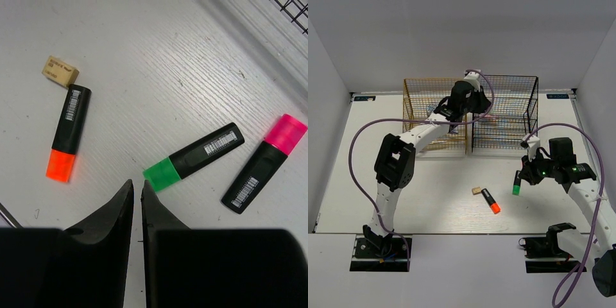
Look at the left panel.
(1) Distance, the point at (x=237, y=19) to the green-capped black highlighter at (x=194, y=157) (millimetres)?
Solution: 143 millimetres.
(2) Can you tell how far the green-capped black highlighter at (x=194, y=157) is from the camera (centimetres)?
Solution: 25.0 centimetres.
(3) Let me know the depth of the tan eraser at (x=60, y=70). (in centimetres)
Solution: 26.6 centimetres.
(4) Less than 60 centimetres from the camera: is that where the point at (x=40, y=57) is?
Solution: Yes.
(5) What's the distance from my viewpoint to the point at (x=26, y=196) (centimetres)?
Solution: 29.2 centimetres.
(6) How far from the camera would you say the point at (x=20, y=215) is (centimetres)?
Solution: 29.4 centimetres.
